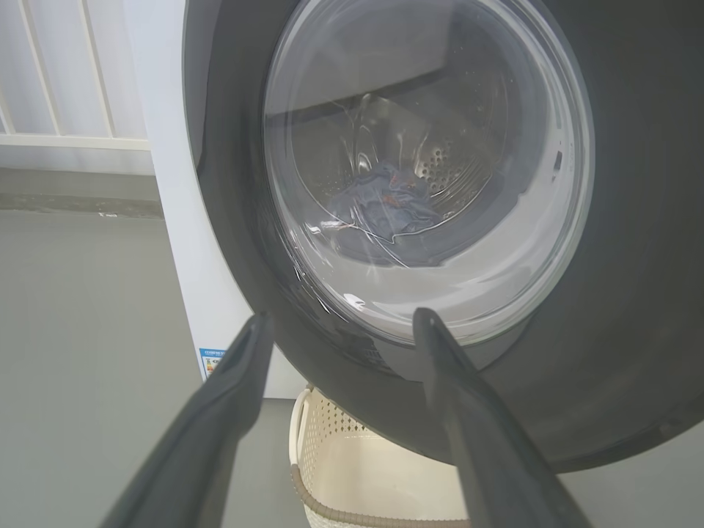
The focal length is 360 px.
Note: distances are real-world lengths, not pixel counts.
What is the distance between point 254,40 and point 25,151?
135.8 centimetres

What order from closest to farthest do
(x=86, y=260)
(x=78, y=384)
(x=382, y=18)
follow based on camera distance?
(x=382, y=18) → (x=78, y=384) → (x=86, y=260)

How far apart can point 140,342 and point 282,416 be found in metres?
0.37

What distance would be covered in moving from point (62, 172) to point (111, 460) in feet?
3.85

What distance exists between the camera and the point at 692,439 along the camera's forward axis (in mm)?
623

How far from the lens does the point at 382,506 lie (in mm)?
504

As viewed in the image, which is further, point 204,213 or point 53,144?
point 53,144

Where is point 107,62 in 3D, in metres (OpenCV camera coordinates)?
(-0.723, -0.598, 1.062)

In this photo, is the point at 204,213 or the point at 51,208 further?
the point at 51,208

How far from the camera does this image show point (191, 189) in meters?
0.46

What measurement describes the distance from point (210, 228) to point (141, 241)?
80.5 cm

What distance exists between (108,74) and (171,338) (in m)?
0.86

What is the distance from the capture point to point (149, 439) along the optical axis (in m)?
0.56

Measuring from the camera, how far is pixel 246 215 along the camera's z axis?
436 millimetres

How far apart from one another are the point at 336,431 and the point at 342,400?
0.25 m

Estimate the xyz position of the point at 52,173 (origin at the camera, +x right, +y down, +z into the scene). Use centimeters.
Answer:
(-107.1, -32.5, 126.9)

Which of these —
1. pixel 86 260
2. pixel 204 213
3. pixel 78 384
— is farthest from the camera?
pixel 86 260

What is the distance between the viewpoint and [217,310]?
53.5cm

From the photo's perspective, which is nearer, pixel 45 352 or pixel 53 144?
pixel 45 352

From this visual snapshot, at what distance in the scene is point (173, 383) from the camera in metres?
0.67

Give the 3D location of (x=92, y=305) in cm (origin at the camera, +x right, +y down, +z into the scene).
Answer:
(-62.7, 10.0, 85.1)

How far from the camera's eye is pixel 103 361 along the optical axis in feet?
2.31

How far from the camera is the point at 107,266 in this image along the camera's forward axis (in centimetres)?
100.0
